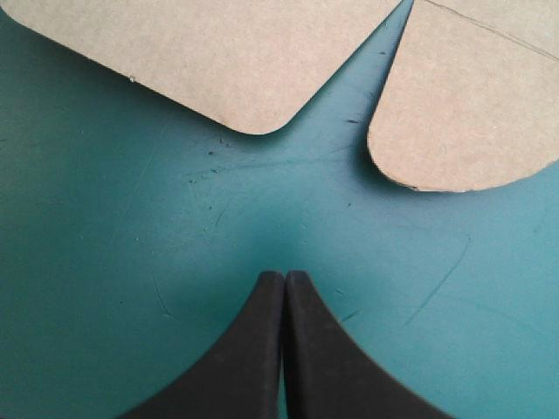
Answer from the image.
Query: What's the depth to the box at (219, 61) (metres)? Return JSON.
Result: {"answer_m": 0.180}
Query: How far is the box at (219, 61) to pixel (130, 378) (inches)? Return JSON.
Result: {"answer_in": 5.6}
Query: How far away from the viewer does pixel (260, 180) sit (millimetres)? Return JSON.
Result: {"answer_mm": 195}
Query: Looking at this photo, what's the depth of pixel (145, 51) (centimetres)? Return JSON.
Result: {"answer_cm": 17.6}
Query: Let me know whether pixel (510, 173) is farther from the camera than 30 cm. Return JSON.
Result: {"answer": false}
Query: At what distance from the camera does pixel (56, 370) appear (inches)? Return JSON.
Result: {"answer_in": 7.4}
